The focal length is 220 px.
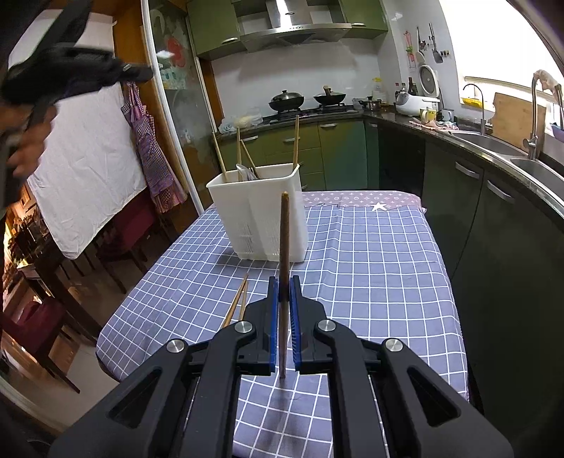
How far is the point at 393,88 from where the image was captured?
153.1cm

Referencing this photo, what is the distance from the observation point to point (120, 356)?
25.1 centimetres

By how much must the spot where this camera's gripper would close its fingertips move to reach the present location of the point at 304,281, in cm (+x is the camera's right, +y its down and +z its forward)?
(3.7, 4.1, 20.7)

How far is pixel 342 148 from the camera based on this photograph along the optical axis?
5.530 ft

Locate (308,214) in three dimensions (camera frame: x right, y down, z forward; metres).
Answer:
(0.066, -0.043, 0.502)

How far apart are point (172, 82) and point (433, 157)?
5.256 feet

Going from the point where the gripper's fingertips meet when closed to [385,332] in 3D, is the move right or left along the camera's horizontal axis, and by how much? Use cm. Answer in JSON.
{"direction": "right", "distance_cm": 13.3}

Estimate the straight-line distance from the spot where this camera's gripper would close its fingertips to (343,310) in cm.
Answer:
18.5

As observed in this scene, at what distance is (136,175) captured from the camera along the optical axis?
3.742 ft

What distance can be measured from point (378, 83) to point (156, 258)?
9.279 ft

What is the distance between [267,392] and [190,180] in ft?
4.293

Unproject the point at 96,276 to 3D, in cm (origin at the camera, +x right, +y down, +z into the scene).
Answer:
(-205.3, 49.3, 174.2)

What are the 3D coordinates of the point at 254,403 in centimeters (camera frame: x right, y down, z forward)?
(-2.9, 19.5, 19.0)

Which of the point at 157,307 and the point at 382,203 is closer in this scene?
the point at 157,307

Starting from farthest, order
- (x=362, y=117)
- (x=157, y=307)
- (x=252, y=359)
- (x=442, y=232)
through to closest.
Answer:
(x=362, y=117)
(x=442, y=232)
(x=157, y=307)
(x=252, y=359)

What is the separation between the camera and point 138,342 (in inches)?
10.90

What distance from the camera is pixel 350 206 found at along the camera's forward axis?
1.615 feet

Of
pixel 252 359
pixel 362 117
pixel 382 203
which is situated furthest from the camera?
pixel 362 117

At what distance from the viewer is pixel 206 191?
1.518 metres

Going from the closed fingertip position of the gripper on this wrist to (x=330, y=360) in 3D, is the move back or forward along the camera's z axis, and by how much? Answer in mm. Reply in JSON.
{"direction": "back", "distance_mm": 66}

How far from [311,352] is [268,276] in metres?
0.299

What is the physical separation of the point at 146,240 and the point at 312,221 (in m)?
1.388

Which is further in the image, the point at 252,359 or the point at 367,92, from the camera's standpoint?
the point at 367,92

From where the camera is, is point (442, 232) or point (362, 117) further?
point (362, 117)

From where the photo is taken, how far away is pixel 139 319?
0.322m

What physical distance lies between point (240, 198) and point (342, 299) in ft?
0.693

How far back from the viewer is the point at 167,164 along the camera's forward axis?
120.5 centimetres
